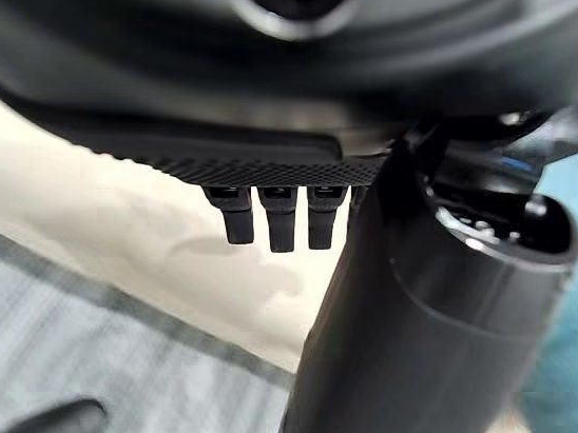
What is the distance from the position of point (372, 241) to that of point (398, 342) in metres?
0.020

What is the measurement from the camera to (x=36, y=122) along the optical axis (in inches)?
2.56

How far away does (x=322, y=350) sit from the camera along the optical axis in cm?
7.9

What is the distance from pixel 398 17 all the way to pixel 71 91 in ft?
0.174

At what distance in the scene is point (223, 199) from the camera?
13.7cm

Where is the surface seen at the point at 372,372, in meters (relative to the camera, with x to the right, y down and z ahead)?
(0.018, 0.033, 0.065)

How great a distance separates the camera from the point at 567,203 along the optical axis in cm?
23.6

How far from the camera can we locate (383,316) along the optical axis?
0.062 meters

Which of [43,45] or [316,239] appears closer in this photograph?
[43,45]

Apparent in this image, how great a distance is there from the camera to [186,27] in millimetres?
45

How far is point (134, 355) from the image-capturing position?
62.6cm

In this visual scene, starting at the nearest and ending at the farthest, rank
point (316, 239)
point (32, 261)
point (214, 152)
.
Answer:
point (214, 152)
point (316, 239)
point (32, 261)

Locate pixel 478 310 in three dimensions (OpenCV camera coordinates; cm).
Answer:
(3.2, 1.6, 5.2)

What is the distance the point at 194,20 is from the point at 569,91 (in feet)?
0.195

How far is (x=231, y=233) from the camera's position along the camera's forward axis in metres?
0.180

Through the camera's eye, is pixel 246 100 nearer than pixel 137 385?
Yes

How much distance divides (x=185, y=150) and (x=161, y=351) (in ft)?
2.254

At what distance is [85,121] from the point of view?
0.205ft

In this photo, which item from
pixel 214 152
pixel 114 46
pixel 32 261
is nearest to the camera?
pixel 114 46

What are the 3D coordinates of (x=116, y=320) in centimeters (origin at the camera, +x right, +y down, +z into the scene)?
(-32.0, 19.6, 62.6)

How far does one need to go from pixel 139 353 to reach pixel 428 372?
689mm

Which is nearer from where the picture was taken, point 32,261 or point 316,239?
point 316,239
